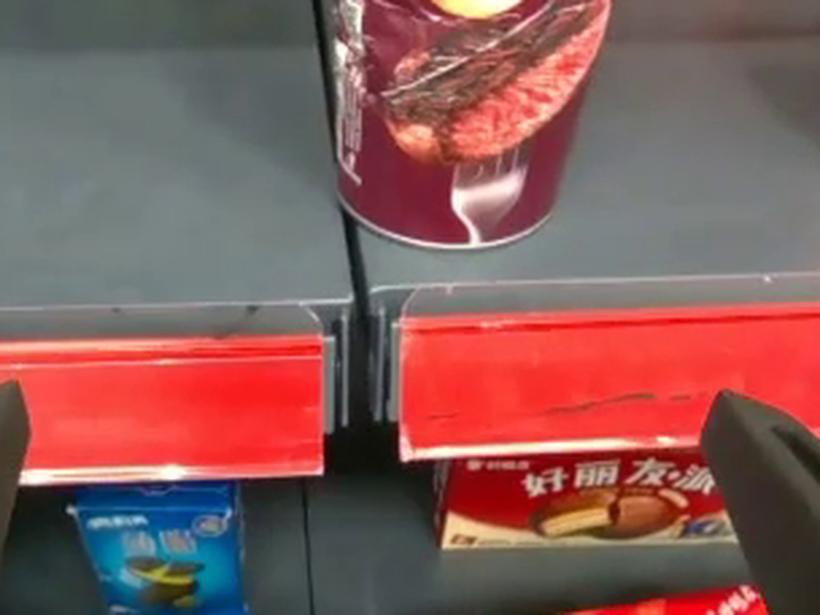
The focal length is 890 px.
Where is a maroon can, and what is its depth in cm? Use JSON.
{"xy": [465, 33], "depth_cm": 19.4}
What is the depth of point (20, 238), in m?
0.248
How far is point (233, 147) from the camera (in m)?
0.273
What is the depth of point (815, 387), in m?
0.237
